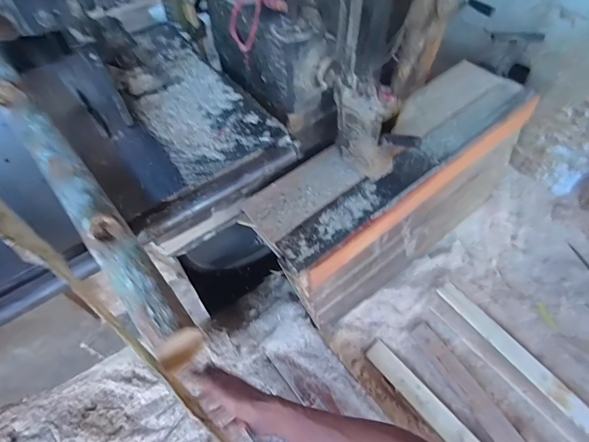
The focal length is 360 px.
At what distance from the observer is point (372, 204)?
1.09m

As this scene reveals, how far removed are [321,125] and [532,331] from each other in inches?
50.05

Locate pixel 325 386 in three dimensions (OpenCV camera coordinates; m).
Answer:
(0.117, 0.612, 1.327)

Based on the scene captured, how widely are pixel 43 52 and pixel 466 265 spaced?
1.93m

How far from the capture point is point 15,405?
106.5cm

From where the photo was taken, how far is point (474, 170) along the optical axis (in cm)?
154.5

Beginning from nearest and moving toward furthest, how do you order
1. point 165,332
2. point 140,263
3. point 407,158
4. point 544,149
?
point 165,332
point 140,263
point 407,158
point 544,149

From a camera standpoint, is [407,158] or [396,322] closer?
[407,158]

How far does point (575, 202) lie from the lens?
158.4 cm

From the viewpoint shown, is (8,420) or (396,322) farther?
(396,322)

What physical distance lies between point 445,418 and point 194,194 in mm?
1250

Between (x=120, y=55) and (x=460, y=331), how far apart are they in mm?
1626

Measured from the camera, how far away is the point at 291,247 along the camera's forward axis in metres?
1.05

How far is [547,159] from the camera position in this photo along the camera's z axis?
1613 millimetres

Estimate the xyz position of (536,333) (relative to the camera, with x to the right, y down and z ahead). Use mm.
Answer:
(1050, 487, 1500)

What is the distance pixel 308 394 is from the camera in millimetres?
1315

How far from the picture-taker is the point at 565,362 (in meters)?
1.42

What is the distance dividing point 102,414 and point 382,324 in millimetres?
1088

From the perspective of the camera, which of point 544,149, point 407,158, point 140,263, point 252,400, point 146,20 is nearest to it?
point 252,400

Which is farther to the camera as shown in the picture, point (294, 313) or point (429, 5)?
point (294, 313)

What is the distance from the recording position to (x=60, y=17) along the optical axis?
0.66m

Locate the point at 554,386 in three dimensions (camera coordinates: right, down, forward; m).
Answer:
(1.030, 0.654, 1.366)

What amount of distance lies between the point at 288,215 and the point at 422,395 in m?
0.93
